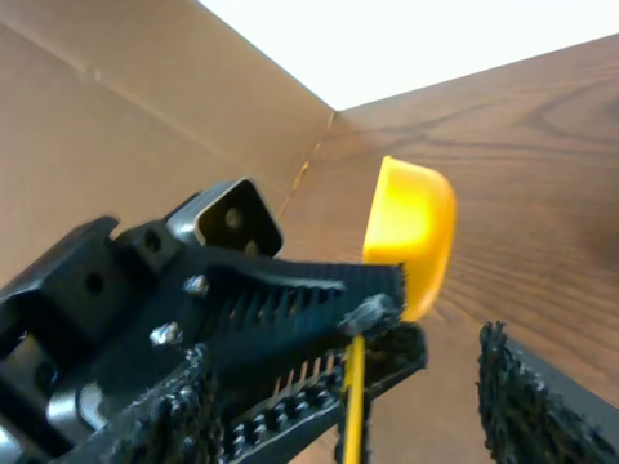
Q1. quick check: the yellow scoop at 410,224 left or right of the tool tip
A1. Right

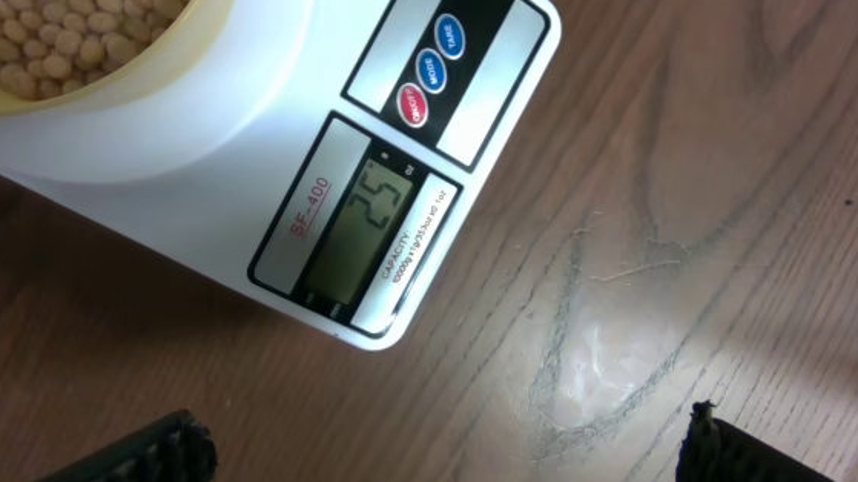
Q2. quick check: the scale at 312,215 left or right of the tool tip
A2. Left

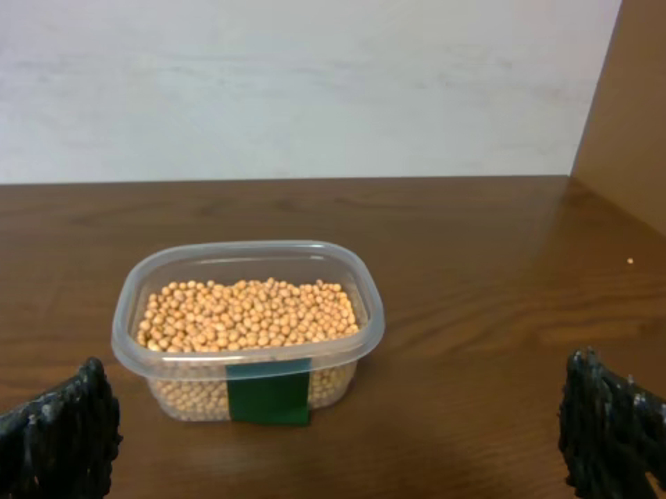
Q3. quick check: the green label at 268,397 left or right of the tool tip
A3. Left

